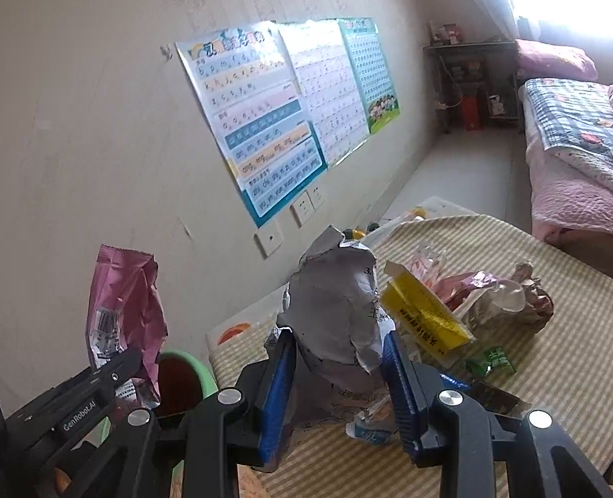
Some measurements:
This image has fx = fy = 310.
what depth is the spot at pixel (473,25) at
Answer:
170.8 cm.
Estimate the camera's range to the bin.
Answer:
44.6 cm.
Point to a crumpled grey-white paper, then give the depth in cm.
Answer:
(338,312), 11.5 cm
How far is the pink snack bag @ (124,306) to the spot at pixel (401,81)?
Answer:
183.1 cm.
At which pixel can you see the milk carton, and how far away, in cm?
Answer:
No milk carton in view.
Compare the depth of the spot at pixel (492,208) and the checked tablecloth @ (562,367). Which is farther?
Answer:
The spot at pixel (492,208).
